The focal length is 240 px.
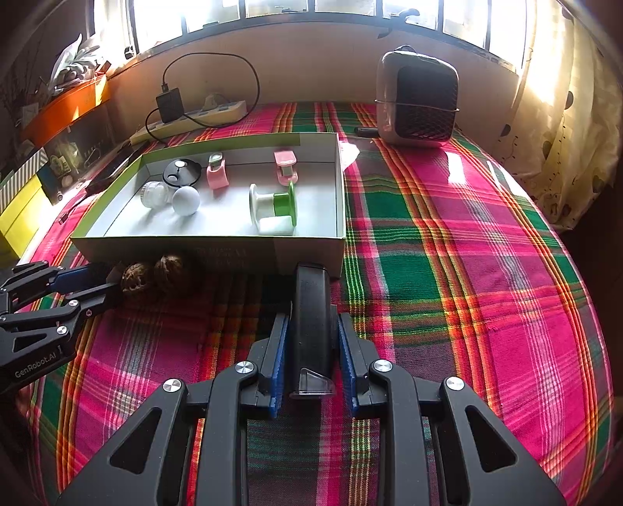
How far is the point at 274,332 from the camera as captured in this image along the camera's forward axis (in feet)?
0.33

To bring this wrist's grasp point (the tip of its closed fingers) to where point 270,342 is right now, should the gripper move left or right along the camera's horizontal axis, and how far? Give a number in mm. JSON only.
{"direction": "left", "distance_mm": 17}

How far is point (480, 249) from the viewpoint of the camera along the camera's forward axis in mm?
162

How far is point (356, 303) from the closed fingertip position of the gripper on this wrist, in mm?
29

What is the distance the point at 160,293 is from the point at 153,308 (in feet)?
0.04

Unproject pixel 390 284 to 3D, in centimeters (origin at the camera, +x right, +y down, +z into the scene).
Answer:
(5.0, 1.5, 14.2)

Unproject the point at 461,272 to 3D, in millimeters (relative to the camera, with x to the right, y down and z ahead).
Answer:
(109, 8, 148)

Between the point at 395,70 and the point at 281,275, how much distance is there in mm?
261

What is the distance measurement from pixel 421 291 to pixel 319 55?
494 mm

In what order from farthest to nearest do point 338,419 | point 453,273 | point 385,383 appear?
point 453,273
point 338,419
point 385,383

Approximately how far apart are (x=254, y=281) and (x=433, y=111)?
28.9 cm

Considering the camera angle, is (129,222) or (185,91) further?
(185,91)

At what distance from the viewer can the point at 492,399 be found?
0.09 meters

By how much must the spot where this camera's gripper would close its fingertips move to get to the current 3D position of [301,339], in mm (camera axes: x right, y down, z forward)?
(-5, -2, -28)

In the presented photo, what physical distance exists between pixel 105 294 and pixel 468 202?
0.32m

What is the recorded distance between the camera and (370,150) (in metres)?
0.27

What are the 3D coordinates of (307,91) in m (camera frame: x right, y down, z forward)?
(-0.004, -0.365, 0.423)

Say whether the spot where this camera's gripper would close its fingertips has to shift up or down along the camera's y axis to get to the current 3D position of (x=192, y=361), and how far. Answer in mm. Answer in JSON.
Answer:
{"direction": "down", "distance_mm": 20}

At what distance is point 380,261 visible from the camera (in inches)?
6.15

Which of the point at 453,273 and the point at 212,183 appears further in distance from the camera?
the point at 212,183

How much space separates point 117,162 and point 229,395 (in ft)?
1.47

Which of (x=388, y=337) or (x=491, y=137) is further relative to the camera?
(x=491, y=137)

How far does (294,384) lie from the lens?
0.09 metres

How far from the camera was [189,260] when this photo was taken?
0.434 feet

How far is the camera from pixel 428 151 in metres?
0.28

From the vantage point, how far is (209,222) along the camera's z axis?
18.5 centimetres

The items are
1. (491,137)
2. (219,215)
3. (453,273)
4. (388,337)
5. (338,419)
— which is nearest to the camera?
(338,419)
